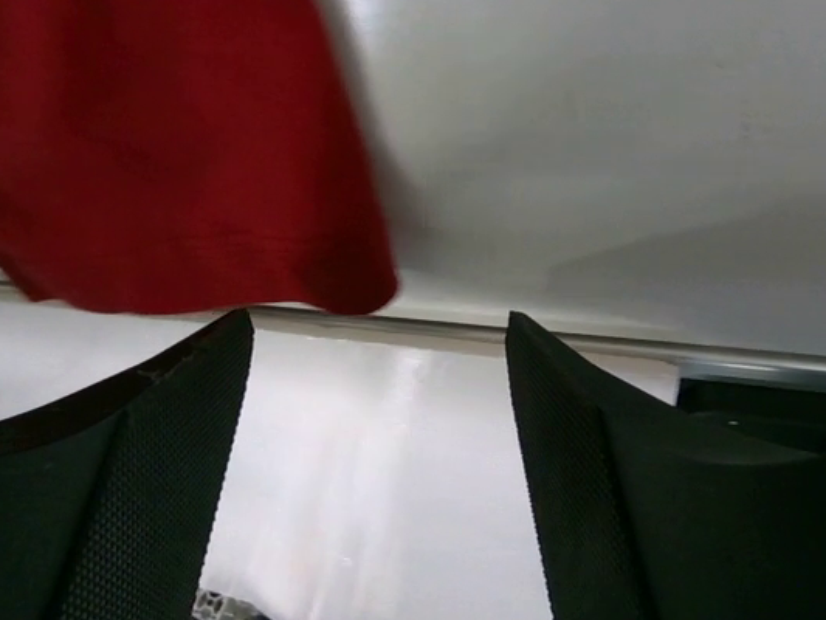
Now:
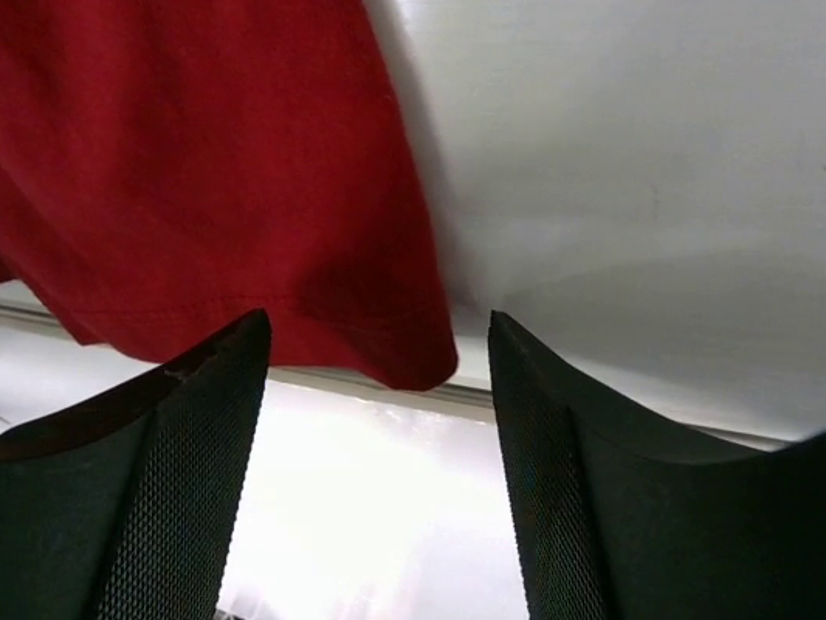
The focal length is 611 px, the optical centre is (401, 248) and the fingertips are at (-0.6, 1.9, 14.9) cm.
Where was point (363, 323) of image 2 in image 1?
[307, 251]
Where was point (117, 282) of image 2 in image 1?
[60, 230]
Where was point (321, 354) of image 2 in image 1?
[268, 287]
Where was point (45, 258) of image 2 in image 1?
out of view
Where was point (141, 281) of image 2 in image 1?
[86, 226]
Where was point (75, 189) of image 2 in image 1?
[8, 129]
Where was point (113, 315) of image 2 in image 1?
[60, 264]
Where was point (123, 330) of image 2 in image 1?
[71, 280]
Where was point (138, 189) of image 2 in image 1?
[76, 127]
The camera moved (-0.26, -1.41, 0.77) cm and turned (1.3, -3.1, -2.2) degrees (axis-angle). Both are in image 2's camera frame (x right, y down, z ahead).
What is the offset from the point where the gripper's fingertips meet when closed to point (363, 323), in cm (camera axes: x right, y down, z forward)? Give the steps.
Same point in image 1: (307, 251)
Lens distortion: small
Without the rotation = (307, 251) rotated by (-1.3, 3.1, 2.2) degrees = (340, 262)
Parallax in y = 262 - 323 = -61 px
Pixels from centre = 262 - 248 = 14 px
Depth = (focal length · move down - pixels from centre · move ahead) / parallax = (611 · (-1.41) - 14 · 0.77) / (-61) = (-861.51 - 10.78) / (-61) = -872.29 / (-61) = 14.3 cm
Right of the camera = (x - centre x) · depth / focal length = (363 - 401) · 14.3 / 611 = -0.9 cm
Down from the camera = (y - centre y) · depth / focal length = (323 - 248) · 14.3 / 611 = 1.8 cm
Offset = (right, down, depth) - fingertips = (-0.9, 1.8, 14.3) - (-0.6, 1.9, 14.9) = (-0.3, -0.1, -0.6) cm
Is that point where the fingertips would close? yes
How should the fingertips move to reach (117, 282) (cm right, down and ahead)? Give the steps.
Same point in image 1: (60, 230)
Lens distortion: small
Without the rotation = (60, 230) rotated by (-1.3, 3.1, 2.2) degrees = (103, 232)
Parallax in y = 232 - 282 = -50 px
Pixels from centre = 232 - 248 = -16 px
Depth = (focal length · move down - pixels from centre · move ahead) / parallax = (611 · (-1.41) - (-16) · 0.77) / (-50) = (-861.51 - (-12.32)) / (-50) = -849.19 / (-50) = 17.0 cm
Right of the camera = (x - centre x) · depth / focal length = (117 - 401) · 17.0 / 611 = -7.9 cm
Down from the camera = (y - centre y) · depth / focal length = (282 - 248) · 17.0 / 611 = 0.9 cm
Offset = (right, down, depth) - fingertips = (-7.9, 0.9, 17.0) - (-0.6, 1.9, 14.9) = (-7.3, -1.0, 2.1) cm
Is that point where the fingertips would close? no
